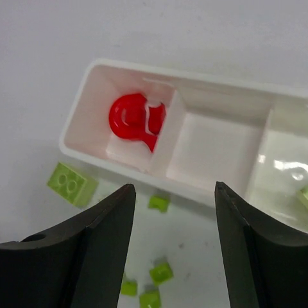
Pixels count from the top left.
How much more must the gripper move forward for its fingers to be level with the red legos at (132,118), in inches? 4.7 inches
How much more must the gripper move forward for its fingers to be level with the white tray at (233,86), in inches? 3.4 inches
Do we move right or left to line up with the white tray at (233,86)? Right
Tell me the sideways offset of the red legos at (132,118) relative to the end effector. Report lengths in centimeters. Left by 4.7 centimeters
